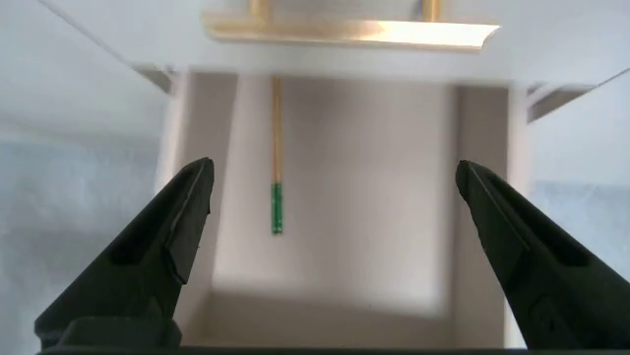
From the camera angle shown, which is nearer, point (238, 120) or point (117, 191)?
point (238, 120)

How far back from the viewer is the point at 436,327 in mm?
399

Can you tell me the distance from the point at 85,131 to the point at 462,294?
0.646 m

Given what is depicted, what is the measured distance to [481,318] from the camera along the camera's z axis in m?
0.329

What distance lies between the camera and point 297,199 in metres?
0.438

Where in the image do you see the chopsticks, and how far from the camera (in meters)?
(277, 158), 0.441 meters

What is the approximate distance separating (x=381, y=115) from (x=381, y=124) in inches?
0.44

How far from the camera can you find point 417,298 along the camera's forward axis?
0.406m

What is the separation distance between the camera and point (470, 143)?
1.242 feet

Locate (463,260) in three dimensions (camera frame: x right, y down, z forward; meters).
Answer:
(0.178, 0.100, 0.380)

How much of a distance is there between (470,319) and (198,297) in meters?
0.329

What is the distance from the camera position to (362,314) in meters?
0.414

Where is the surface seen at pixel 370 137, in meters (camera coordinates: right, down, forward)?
(0.074, -0.050, 0.418)

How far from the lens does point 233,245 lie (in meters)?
0.444

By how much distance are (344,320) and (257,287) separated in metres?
0.122

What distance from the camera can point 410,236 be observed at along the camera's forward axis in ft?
1.358

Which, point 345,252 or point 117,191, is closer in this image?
point 345,252
